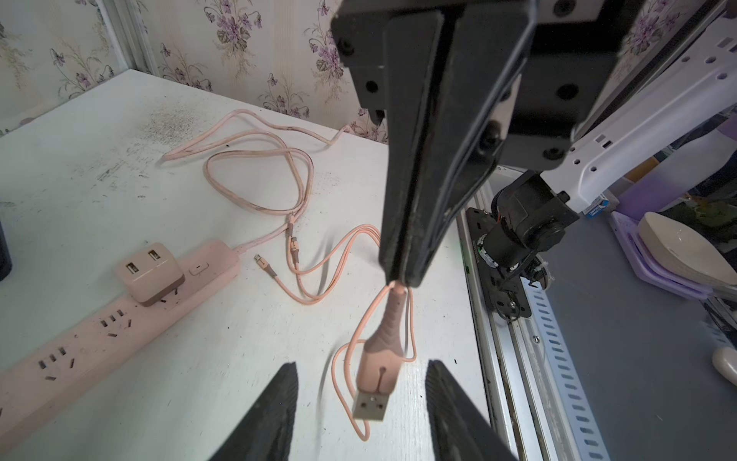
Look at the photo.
Question: Can you tell me which is farther away, the spot at (399, 209) or the spot at (260, 323)?
Answer: spot at (260, 323)

Question: Compute the norm of the vector from the spot at (259, 296) to the spot at (392, 337). [metres] Number only.
Answer: 0.263

Question: distance from camera to the spot at (313, 315)? [metres] Number only.
Answer: 0.314

Question: Which of the spot at (259, 296) and the spot at (215, 362) is at the front, depth-wise?
Answer: spot at (215, 362)

Question: Which has the larger distance to the camera, the spot at (331, 232) or the spot at (392, 337)?
Answer: spot at (331, 232)

Question: The spot at (331, 232) and the spot at (260, 323): distance? [metres] Number only.
Answer: 0.156

